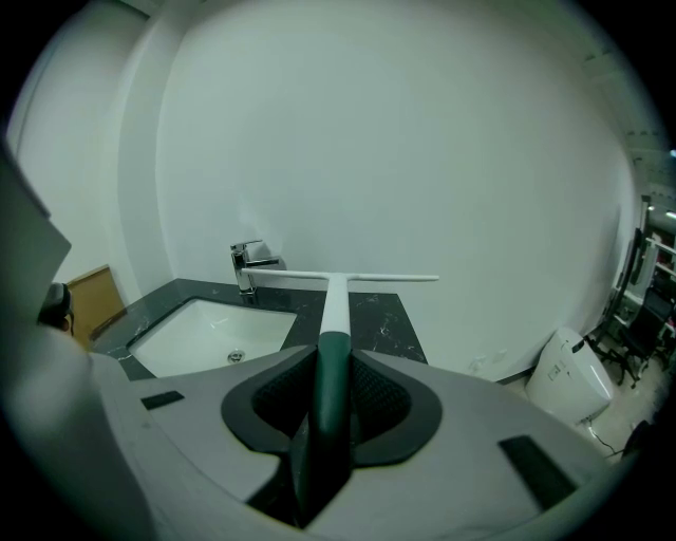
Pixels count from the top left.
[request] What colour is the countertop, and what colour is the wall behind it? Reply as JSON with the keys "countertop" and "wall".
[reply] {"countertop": "black", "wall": "white"}
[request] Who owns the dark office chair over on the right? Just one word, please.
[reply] Unknown
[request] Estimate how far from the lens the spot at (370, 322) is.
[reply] 14.2 inches.
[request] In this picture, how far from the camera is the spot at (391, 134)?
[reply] 13.3 inches.
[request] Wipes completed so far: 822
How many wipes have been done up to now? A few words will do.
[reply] 822 wipes
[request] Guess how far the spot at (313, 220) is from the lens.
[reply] 17.6 inches.
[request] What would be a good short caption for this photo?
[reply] Gripper holding a squeegee near a sink
